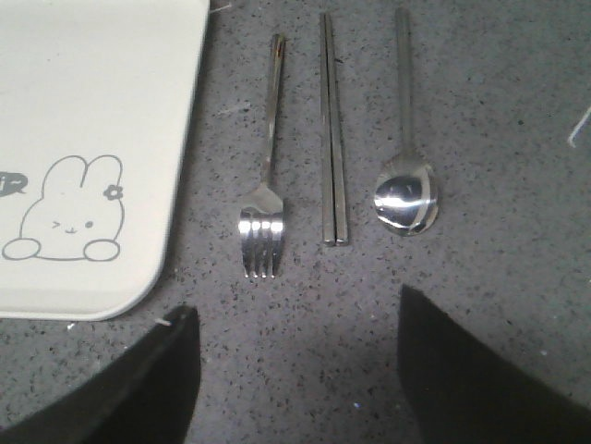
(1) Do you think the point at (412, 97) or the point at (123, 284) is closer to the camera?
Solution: The point at (123, 284).
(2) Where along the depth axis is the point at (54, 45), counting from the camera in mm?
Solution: ~337 mm.
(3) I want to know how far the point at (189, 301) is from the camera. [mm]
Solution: ~244 mm.
